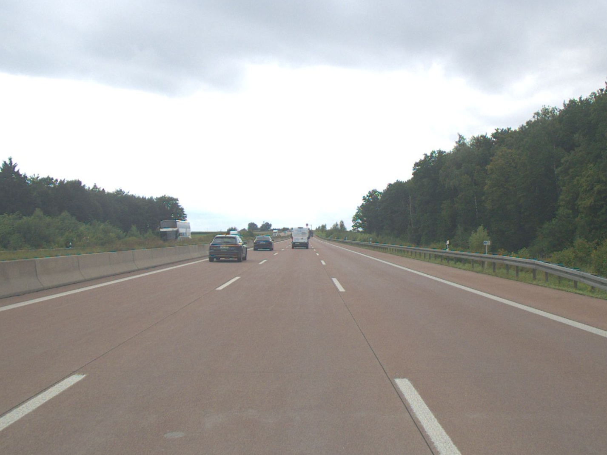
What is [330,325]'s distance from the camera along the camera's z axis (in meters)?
11.8

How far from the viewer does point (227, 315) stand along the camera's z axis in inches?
524

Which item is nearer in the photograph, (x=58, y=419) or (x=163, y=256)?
(x=58, y=419)

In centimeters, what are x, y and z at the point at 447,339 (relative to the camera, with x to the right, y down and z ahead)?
(218, 161, 1030)

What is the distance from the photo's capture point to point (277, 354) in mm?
8966

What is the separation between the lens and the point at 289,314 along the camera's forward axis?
13490mm

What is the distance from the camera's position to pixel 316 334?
1079cm

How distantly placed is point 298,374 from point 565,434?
10.5 feet

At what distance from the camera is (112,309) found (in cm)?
1421

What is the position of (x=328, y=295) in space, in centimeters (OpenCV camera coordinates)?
(64, 168, 1773)

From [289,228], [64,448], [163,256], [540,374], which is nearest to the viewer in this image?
[64,448]

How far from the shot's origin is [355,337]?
1043 cm

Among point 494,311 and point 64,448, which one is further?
point 494,311

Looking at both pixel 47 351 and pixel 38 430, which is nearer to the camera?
pixel 38 430

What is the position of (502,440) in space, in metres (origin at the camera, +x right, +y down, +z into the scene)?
(1.53, 1.57, 5.22)

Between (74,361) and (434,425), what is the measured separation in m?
4.82

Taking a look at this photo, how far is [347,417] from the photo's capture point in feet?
19.1

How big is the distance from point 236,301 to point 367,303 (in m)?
3.07

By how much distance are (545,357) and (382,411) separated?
11.9 ft

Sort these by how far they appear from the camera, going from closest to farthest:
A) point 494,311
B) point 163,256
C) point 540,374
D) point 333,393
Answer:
point 333,393 < point 540,374 < point 494,311 < point 163,256

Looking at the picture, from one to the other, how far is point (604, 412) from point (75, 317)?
976cm

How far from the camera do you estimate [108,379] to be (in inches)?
292

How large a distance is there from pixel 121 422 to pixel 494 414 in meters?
3.19
